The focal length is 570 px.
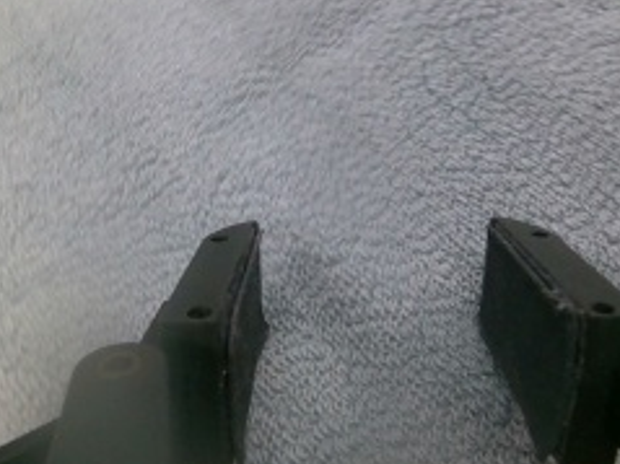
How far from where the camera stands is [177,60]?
0.178m

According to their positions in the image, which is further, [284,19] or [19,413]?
[284,19]

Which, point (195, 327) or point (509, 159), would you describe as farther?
point (509, 159)

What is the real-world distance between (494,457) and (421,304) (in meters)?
0.035

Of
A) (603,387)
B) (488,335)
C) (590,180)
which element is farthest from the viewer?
(590,180)

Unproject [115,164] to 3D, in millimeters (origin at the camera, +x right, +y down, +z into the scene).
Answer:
(-55, -19, 162)

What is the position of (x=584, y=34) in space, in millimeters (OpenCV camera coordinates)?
(82, -59, 165)

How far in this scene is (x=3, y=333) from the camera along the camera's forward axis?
0.128 metres

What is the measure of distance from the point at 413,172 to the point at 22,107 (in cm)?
12.2

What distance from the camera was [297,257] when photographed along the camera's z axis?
0.130 m

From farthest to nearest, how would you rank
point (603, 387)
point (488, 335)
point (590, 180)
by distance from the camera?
1. point (590, 180)
2. point (488, 335)
3. point (603, 387)

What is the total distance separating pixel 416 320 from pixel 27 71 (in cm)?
14.8

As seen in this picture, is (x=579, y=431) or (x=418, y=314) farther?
(x=418, y=314)

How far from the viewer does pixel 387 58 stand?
0.170 meters

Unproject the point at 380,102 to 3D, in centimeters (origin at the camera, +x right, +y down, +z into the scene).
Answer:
(2.0, -3.8, 16.3)

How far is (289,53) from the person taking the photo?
0.575ft

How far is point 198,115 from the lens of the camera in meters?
0.167

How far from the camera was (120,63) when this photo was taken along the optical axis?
0.180m

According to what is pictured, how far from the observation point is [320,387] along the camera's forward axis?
12.7cm

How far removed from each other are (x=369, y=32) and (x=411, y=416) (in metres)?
0.115

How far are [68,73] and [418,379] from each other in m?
0.143

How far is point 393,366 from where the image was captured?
12.8 cm

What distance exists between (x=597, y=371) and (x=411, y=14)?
137 mm
